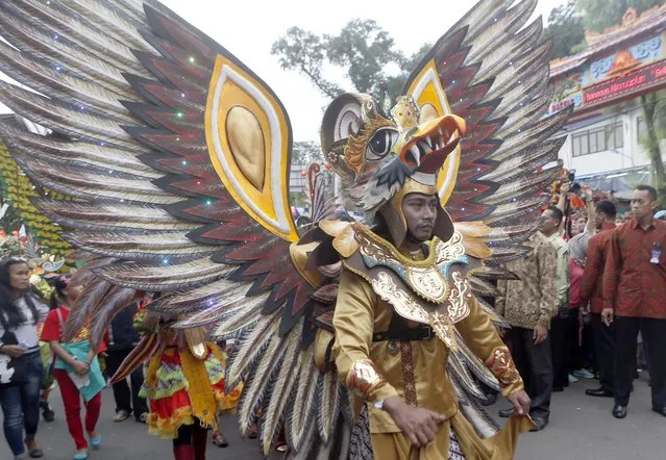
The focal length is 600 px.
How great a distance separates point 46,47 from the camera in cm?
239

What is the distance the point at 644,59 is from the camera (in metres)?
19.3

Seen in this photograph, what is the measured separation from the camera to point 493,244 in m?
3.47

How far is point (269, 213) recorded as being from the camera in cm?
283

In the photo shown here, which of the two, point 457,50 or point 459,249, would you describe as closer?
point 459,249

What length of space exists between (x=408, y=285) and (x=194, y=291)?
100cm

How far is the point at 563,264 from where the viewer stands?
18.7ft

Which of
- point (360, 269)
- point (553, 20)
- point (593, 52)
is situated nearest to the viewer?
point (360, 269)

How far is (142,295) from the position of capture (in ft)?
10.2

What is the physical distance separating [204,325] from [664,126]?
59.5ft

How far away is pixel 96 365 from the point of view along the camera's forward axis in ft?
15.5

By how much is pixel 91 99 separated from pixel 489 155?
2252 millimetres

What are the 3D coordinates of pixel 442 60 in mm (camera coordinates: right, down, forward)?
(643, -995, 3531)

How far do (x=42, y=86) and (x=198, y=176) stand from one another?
0.70m

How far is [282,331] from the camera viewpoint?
2.75 meters

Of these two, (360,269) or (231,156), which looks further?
(231,156)

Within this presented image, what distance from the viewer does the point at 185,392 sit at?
3.60m

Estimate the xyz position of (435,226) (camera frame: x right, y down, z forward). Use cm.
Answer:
(41, -1, 244)

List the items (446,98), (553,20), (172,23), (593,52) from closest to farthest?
(172,23) → (446,98) → (593,52) → (553,20)

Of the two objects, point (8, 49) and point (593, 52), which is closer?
point (8, 49)

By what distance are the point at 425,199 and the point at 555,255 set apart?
9.81 feet

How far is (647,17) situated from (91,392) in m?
20.5

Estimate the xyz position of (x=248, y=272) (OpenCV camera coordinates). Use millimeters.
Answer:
(-385, 192, 2738)
